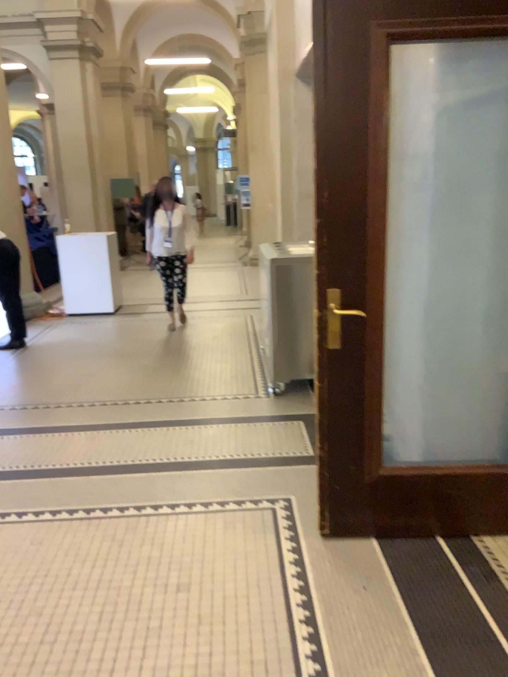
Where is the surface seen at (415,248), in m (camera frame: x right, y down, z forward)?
(0.73, -0.37, 2.55)

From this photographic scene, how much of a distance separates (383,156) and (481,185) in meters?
0.51

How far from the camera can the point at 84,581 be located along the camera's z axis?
86.1 inches

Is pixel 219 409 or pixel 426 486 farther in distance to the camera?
pixel 219 409

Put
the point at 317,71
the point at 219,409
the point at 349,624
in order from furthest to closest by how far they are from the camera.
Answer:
the point at 219,409 > the point at 317,71 > the point at 349,624

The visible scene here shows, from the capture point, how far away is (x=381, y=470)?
7.65 feet

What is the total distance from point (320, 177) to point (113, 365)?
3.23 metres

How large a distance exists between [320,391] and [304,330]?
1722mm

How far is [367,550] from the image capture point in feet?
7.62

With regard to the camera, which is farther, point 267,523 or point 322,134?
point 267,523

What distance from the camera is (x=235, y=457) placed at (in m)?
3.19

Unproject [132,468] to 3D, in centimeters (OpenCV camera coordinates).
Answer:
(-66, 75, 309)

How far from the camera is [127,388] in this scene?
434cm

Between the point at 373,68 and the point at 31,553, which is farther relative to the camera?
the point at 31,553

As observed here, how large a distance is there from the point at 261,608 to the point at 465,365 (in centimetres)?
132

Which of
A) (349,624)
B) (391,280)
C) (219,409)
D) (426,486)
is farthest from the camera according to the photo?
(219,409)

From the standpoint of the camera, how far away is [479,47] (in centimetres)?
217

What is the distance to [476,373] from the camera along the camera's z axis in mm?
2479

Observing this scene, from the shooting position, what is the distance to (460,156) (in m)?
2.30

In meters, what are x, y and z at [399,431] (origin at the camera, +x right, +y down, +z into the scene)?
(0.76, 0.52, 2.95)

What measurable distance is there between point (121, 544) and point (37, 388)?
2.30m

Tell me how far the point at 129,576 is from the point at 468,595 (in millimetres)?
1268

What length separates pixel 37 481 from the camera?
296 centimetres
